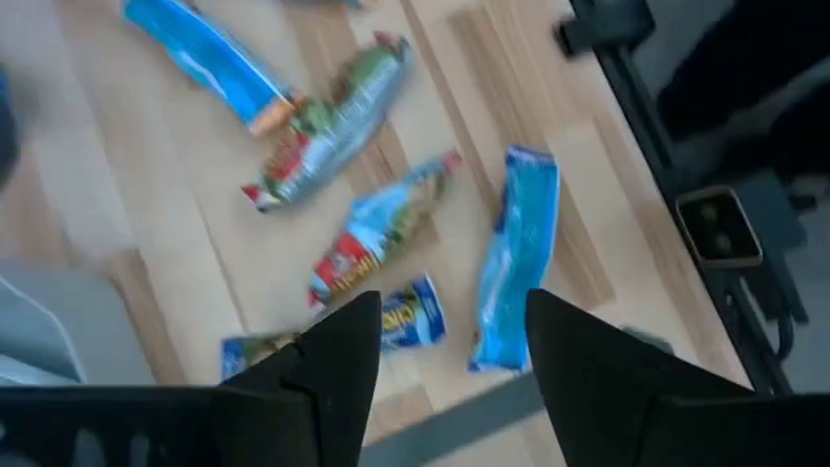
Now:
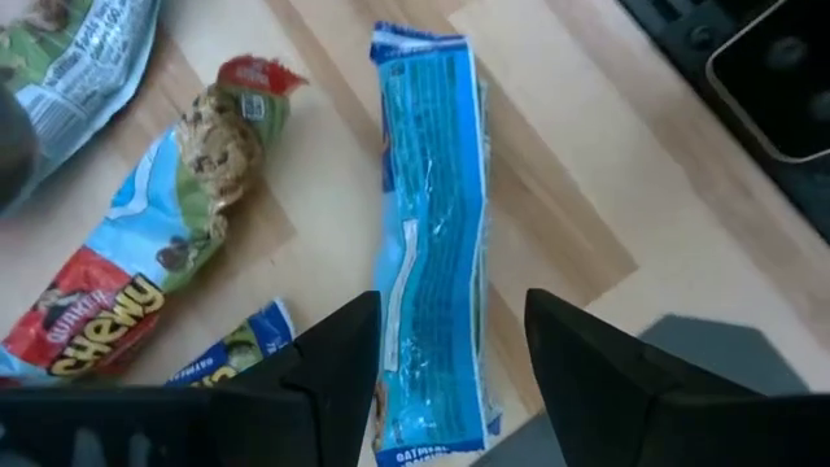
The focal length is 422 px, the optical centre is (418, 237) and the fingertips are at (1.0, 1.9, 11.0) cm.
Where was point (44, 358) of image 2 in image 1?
[331, 283]
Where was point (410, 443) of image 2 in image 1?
[487, 359]
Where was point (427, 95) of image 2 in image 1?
[531, 191]
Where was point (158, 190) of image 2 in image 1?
[386, 210]
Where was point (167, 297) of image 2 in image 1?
[380, 265]
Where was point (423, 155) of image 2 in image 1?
[522, 221]
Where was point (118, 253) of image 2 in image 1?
[361, 237]
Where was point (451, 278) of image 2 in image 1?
[527, 286]
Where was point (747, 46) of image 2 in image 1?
[695, 204]
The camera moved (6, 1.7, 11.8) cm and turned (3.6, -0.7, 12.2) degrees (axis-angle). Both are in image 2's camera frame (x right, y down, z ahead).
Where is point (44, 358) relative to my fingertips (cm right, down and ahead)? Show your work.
Match in image 1: (331, 283)
Lens distortion: small
Corrected for the turn = (331, 283) rotated by (-3.6, 0.7, -12.2) degrees = (350, 327)
Disparity in x = 350 − 44 = 306 px
Pixels from centre = 350 − 418 = -68 px
Depth = (focal length × move right − pixels from centre × move ahead) ÷ disparity = (422 × 6 − (-68) × 11.8) ÷ 306 = (2532 − (-802.4)) ÷ 306 = 3334.4 ÷ 306 = 10.9 cm
Right of the camera ≈ -9.8 cm
Down from the camera ≈ 3.2 cm
From the fingertips = (right, down, depth) − fingertips = (-9.8, 3.2, 10.9) − (1.0, 1.9, 11.0) = (-10.8, 1.3, -0.1) cm
Is that point where the fingertips would close? no
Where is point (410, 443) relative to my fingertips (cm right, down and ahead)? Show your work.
Match in image 1: (487, 359)
Lens distortion: small
Corrected for the turn = (487, 359) rotated by (-3.6, 0.7, -12.2) degrees = (521, 370)
Disparity in x = 521 − 410 = 111 px
Pixels from centre = 521 − 418 = 103 px
Depth = (focal length × move right − pixels from centre × move ahead) ÷ disparity = (422 × 6 − 103 × 11.8) ÷ 111 = (2532 − 1215.4) ÷ 111 = 1316.6 ÷ 111 = 11.9 cm
Right of the camera = (x − centre x) × depth ÷ focal length = (410 − 418) × 11.9 ÷ 422 = -0.2 cm
Down from the camera = (y − centre y) × depth ÷ focal length = (443 − 237) × 11.9 ÷ 422 = 5.8 cm
From the fingertips = (right, down, depth) − fingertips = (-0.2, 5.8, 11.9) − (1.0, 1.9, 11.0) = (-1.2, 3.9, 0.9) cm
Is that point where the fingertips would close? no
